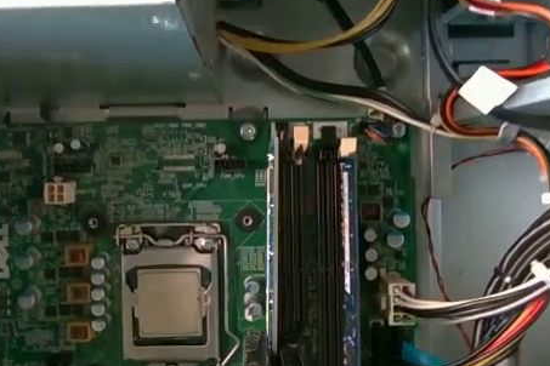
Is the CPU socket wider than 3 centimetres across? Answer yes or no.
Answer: Yes.
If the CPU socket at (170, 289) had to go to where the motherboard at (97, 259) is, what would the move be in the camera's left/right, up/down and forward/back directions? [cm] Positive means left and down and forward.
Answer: (3, -1, 0)
